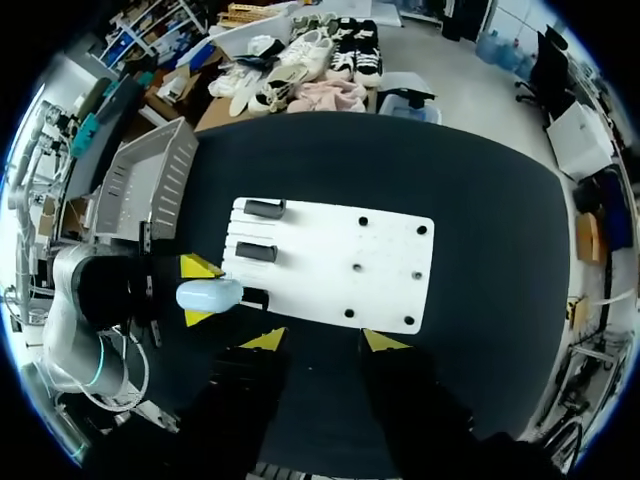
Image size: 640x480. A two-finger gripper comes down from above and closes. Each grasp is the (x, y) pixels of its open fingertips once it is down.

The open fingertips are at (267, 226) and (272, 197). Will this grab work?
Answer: Yes

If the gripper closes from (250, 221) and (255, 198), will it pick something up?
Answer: Yes

